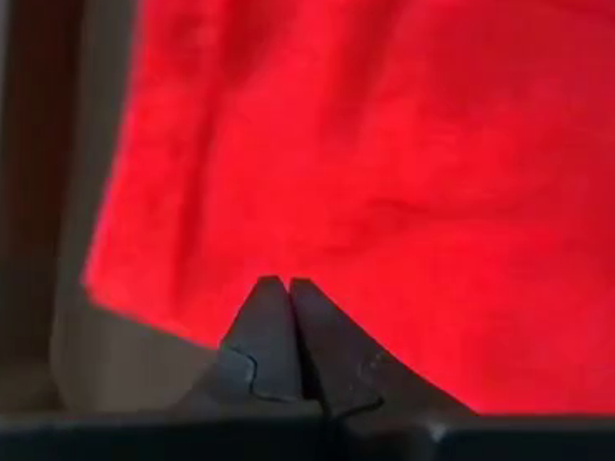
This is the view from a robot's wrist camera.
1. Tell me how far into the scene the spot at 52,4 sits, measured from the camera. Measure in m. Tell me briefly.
Roughly 0.146 m.
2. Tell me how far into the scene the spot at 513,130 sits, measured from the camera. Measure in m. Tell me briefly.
Roughly 0.142 m.
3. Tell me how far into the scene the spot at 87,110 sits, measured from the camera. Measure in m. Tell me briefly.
Roughly 0.159 m.
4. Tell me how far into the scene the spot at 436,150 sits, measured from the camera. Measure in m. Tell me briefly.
Roughly 0.146 m.
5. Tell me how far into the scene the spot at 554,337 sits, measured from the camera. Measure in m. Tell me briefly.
Roughly 0.150 m.
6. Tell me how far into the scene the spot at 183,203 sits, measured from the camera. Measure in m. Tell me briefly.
Roughly 0.160 m.
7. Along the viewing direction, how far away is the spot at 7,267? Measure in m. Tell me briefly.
Its depth is about 0.163 m.
